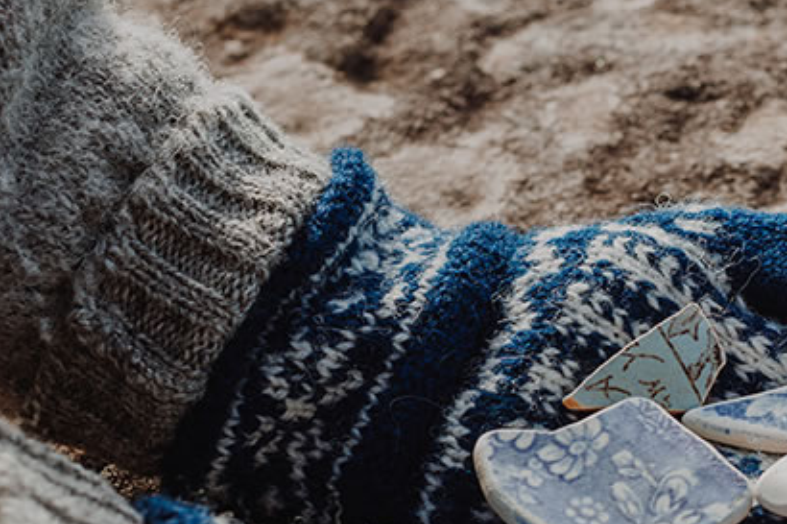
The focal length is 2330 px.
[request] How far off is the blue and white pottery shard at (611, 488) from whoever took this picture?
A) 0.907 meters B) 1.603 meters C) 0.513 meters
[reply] C) 0.513 meters
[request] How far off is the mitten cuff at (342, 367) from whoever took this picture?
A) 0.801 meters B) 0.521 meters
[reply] B) 0.521 meters
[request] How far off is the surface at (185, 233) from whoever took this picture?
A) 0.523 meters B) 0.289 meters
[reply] A) 0.523 meters
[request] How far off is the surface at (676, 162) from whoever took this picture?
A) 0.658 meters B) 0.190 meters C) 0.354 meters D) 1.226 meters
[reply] A) 0.658 meters
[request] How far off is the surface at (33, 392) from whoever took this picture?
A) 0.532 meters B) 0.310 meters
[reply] A) 0.532 meters
